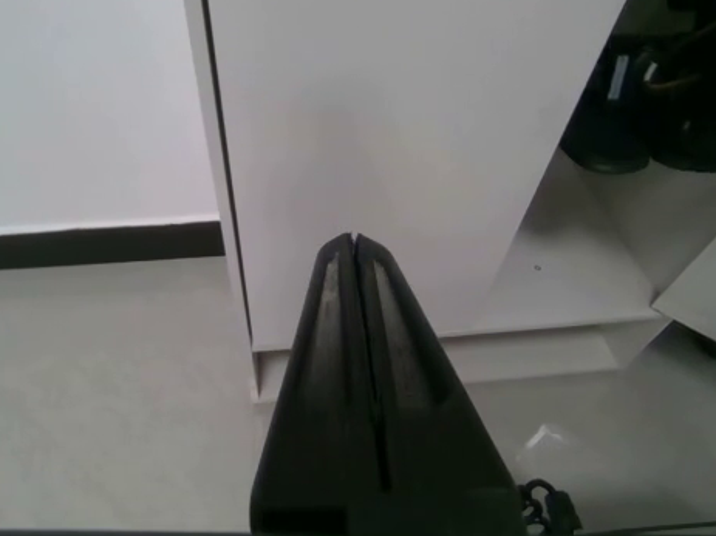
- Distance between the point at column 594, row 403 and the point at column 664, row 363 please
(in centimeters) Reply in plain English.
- Just about 10.9 centimeters.
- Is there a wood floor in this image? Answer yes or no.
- No
